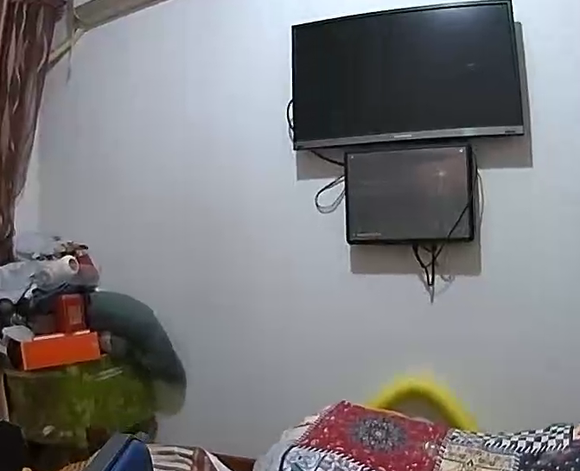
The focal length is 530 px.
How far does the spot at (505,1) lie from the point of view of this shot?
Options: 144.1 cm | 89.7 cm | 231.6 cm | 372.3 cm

144.1 cm

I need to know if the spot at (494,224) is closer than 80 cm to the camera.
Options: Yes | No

No

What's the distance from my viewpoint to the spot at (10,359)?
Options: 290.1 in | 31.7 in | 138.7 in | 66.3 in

66.3 in

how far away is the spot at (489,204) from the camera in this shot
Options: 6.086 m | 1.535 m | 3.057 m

1.535 m

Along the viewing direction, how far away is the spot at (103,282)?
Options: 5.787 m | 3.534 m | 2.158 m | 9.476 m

2.158 m

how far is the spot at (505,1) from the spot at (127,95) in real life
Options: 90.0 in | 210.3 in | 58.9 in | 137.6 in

58.9 in

